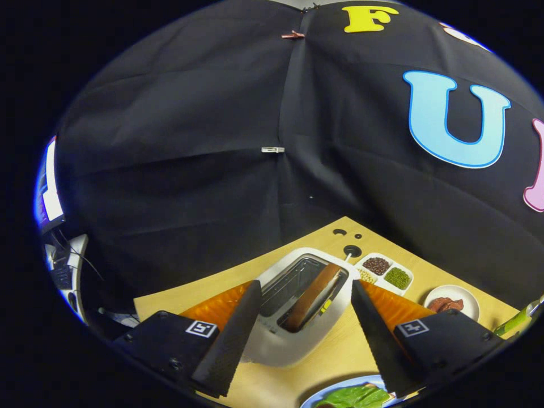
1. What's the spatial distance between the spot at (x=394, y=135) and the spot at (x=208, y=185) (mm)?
approx. 665 mm
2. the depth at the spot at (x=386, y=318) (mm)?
approx. 69 mm
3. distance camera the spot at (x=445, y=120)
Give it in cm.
approx. 27.0 cm
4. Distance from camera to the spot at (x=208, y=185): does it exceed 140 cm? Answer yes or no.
no
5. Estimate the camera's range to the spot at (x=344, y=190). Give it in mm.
approx. 665 mm
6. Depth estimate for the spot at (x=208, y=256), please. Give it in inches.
approx. 30.4 in
